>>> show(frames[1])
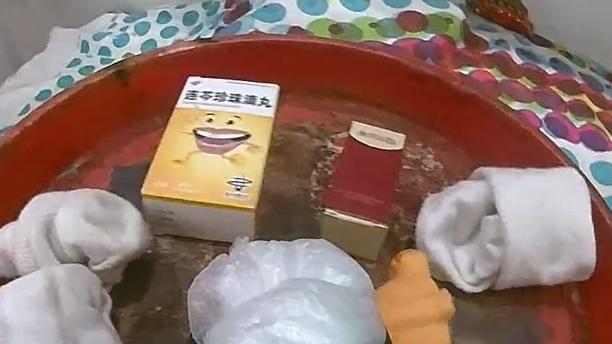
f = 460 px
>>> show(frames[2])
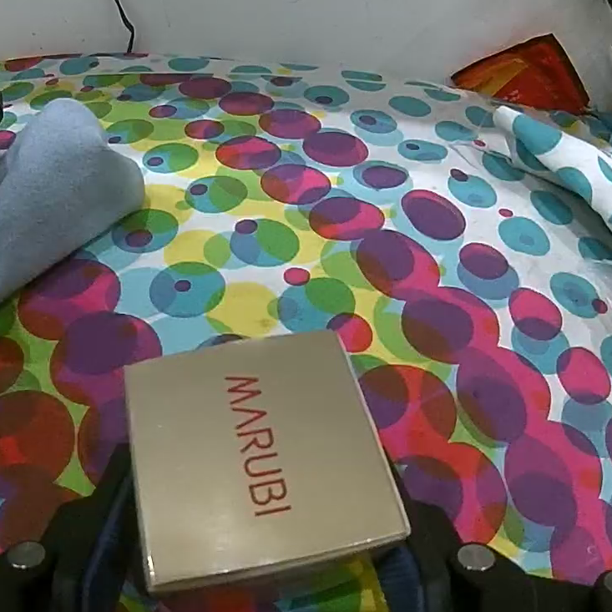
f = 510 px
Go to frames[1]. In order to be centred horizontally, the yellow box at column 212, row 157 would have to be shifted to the right.
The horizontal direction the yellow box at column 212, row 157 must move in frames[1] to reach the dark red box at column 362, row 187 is right.
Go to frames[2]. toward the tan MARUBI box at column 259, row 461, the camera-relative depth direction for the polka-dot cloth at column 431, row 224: closer
